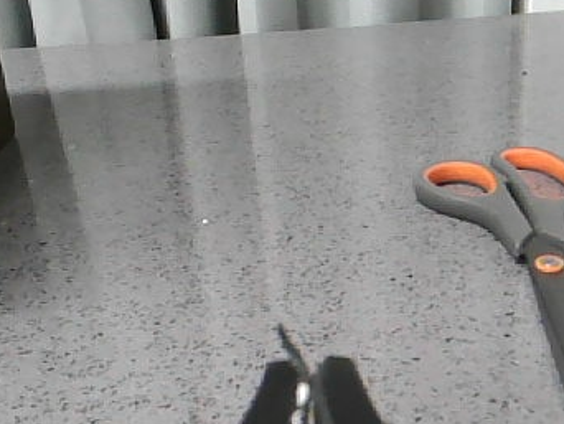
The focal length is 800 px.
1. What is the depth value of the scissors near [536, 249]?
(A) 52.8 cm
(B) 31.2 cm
(B) 31.2 cm
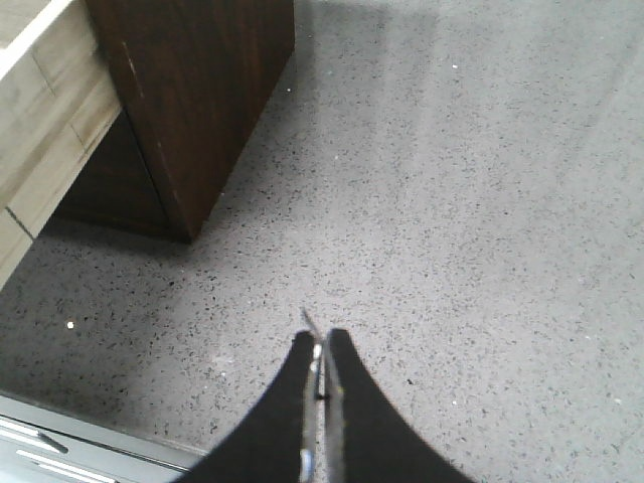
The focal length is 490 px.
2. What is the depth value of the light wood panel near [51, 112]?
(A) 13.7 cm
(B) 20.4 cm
(B) 20.4 cm
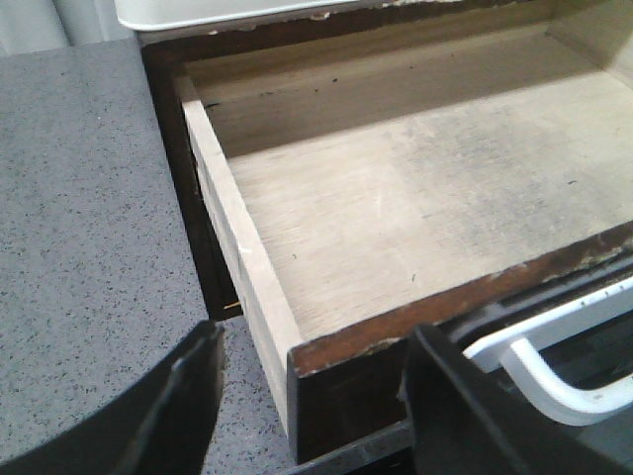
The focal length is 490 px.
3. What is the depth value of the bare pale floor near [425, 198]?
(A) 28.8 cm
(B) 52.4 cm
(A) 28.8 cm
